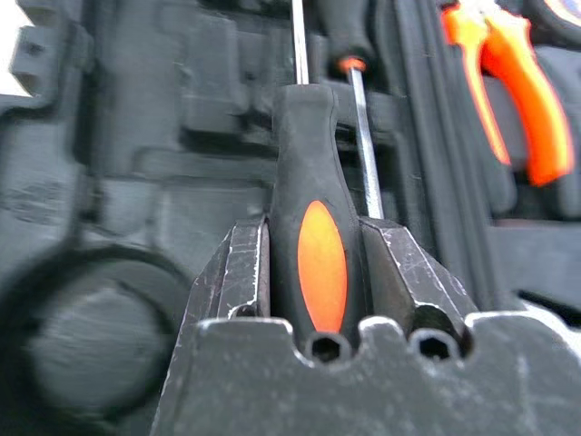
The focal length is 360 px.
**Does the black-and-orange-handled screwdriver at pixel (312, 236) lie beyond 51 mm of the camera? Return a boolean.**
true

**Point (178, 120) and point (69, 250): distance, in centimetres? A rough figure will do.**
6

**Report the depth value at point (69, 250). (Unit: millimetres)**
102

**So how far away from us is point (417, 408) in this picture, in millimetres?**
39

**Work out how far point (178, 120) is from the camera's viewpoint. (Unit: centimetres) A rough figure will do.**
14

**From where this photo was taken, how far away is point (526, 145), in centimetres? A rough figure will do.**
16

